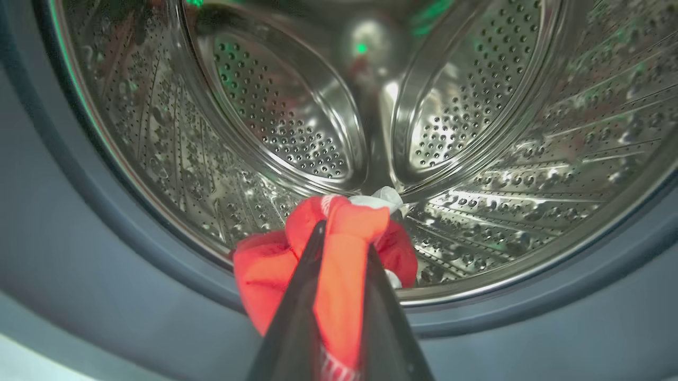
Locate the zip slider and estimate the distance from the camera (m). Zip slider not visible
Estimate, in the real 3D scene, the distance from the surface at (529, 325) to the surface at (500, 315). (in m) Number only. 0.015
The grey gasket at (79, 238) — depth (m)? Number only. 0.128
